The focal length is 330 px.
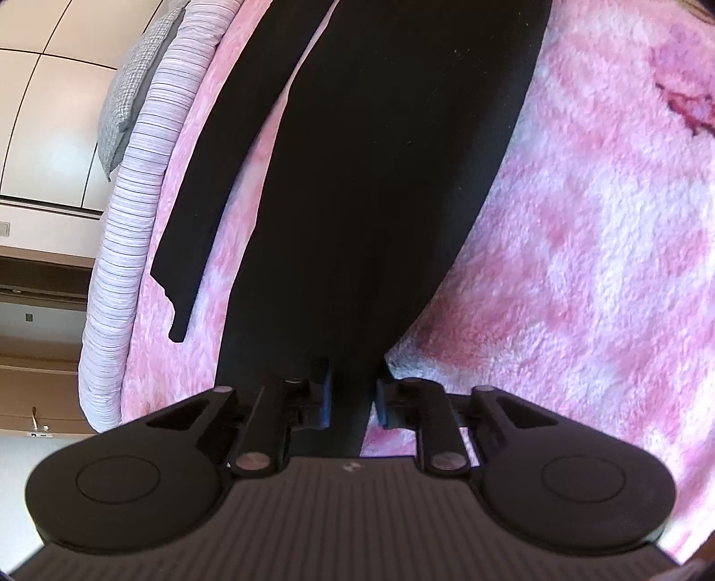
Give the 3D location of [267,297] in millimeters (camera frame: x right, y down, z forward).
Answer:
(-66, 0, 244)

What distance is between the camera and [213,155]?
0.381 meters

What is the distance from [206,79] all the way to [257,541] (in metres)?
0.707

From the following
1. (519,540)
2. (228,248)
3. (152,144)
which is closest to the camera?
(519,540)

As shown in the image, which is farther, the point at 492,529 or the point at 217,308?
the point at 217,308

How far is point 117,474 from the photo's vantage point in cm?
4.9

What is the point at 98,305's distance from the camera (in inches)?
24.12

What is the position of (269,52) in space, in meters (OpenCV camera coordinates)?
(-0.099, -0.282, 0.302)

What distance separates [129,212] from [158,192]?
8.1 centimetres

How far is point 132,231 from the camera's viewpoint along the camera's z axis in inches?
23.65

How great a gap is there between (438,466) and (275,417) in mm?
43

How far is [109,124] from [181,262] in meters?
0.544

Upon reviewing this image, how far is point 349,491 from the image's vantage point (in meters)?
0.055

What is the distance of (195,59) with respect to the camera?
48.7 cm

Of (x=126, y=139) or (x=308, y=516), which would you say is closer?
(x=308, y=516)

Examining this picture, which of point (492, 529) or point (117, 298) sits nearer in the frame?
point (492, 529)

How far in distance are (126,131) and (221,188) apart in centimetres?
49.6

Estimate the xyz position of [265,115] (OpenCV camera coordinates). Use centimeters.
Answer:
(-9.7, -19.5, 31.3)

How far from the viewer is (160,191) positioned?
0.607 m

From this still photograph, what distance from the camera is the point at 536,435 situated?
6.4 centimetres

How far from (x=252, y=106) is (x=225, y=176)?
88 millimetres

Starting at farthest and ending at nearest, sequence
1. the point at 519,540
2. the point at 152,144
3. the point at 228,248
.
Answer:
the point at 152,144 → the point at 228,248 → the point at 519,540

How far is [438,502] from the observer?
2.00 inches
